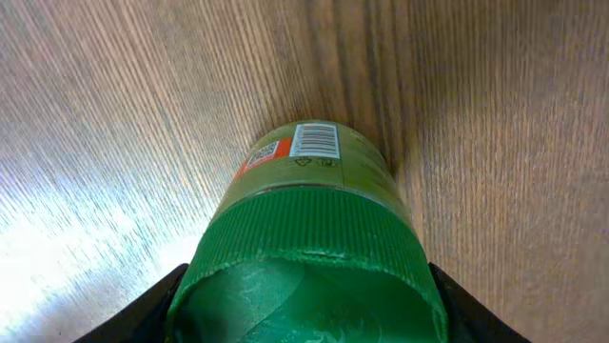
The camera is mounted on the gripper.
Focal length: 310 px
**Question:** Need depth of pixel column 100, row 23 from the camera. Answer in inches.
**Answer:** 4.8 inches

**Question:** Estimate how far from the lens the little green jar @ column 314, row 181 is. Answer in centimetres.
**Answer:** 7.6 centimetres

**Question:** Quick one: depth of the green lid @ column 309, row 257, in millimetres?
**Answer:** 58 millimetres

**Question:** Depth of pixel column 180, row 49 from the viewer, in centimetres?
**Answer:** 12.4 centimetres

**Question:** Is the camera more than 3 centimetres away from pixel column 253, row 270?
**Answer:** Yes

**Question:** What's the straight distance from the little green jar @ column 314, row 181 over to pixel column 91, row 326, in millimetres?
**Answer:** 200 millimetres

